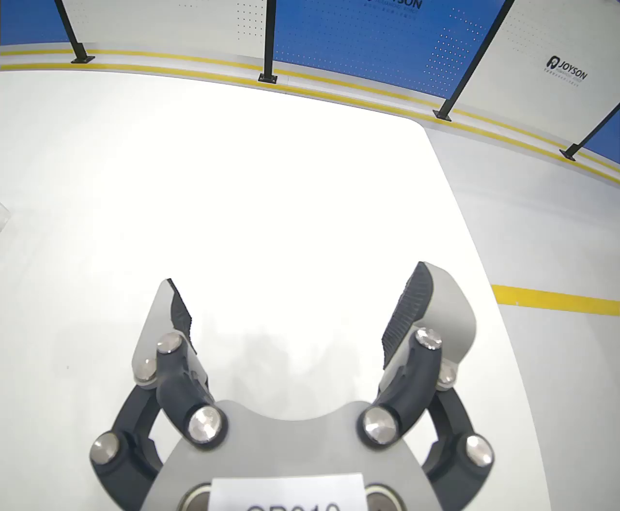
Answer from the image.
What's the z-distance of pixel 413,333 from the camera? No need to be exact. -> around 0.08m
What's the z-distance of pixel 276,110 from the camera? No need to be exact. -> around 0.39m
What's the z-distance of pixel 168,64 from the camera? No need to be exact. -> around 1.49m
What's the z-distance of pixel 266,495 from the camera? No need to be exact. -> around 0.05m
